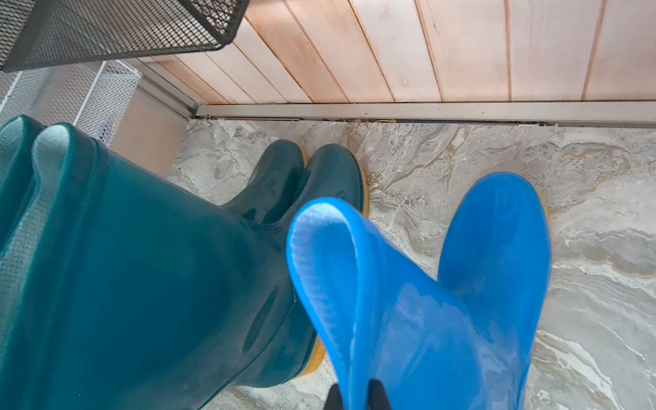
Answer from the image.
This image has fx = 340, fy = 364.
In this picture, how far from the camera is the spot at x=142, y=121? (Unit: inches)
23.0 in or so.
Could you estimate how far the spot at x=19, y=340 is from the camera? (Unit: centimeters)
The spot at x=19, y=340 sits about 15.9 cm away.
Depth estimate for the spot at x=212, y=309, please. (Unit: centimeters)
Around 23.4 cm.
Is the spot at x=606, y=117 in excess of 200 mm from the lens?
yes
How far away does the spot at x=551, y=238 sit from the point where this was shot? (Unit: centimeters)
Somewhere near 28.7 cm.
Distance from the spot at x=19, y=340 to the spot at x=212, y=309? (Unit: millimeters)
approx 94 mm
